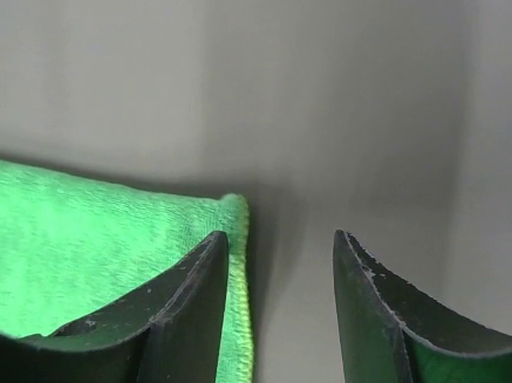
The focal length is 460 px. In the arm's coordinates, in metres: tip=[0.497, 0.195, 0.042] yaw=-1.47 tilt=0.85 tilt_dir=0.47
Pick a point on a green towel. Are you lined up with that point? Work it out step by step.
Green towel: pixel (27, 247)
Going straight down, the gripper lands at: (300, 229)
Offset right in the picture ≈ -0.138 m
Offset up in the picture ≈ -0.020 m
Picture right, in the arm's axes = (cos(yaw), sin(yaw)) = (cos(-1.47), sin(-1.47)) = (0.101, -0.995)
Picture up, in the arm's axes = (-sin(yaw), cos(yaw)) = (0.995, 0.101)
Move = offset right × picture right + offset up × picture up = -0.138 × (0.101, -0.995) + (-0.020) × (0.995, 0.101) = (-0.034, 0.135) m
Target = tip + move = (0.497, 0.195) + (-0.034, 0.135) = (0.463, 0.330) m
Length of the move = √((-0.034)² + 0.135²) = 0.139 m
Lined up (within 0.02 m)? 0.139 ≥ 0.02, so no
